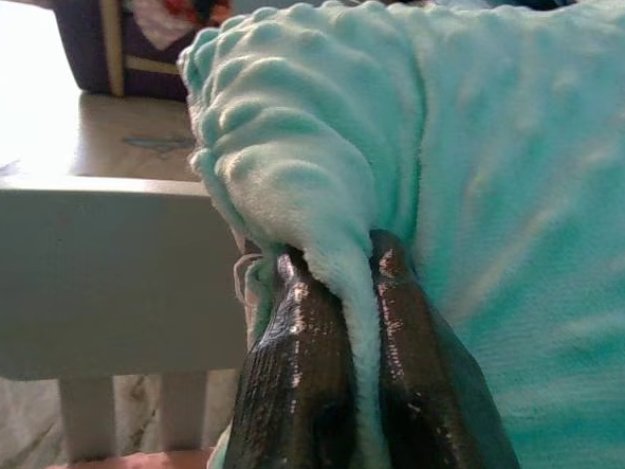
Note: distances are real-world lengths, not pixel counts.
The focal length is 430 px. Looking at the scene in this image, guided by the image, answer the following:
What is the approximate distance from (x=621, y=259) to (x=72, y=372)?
419 mm

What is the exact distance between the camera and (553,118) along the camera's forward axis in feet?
0.399

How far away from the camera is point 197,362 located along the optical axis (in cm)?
42.2

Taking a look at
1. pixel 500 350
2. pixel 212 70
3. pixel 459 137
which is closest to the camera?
pixel 500 350

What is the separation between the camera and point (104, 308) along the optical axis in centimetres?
35.9

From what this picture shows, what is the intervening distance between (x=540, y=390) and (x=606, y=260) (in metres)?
0.035

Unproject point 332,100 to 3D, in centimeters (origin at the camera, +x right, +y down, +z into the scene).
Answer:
(0.5, -3.5, 11.1)

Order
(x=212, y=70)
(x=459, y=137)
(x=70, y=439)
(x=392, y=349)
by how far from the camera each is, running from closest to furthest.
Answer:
1. (x=392, y=349)
2. (x=459, y=137)
3. (x=212, y=70)
4. (x=70, y=439)

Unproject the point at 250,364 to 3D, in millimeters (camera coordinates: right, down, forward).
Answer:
(-9, 20, 65)

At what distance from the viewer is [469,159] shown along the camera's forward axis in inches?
4.50

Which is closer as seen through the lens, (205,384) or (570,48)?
(570,48)

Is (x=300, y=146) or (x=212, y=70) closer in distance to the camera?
(x=300, y=146)

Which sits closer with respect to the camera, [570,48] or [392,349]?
[392,349]

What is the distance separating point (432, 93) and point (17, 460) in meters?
0.938

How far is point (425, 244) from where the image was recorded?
0.102 metres

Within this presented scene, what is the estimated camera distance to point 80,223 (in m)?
0.323

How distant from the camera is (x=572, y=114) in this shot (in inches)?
4.82

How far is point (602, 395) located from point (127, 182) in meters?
0.333

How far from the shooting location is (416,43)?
5.25 inches

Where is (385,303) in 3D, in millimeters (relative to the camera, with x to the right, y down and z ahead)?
(11, 11, 67)

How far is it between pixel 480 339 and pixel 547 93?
0.266 feet

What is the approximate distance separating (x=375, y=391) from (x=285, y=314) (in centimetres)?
1.7

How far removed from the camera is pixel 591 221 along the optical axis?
0.102m
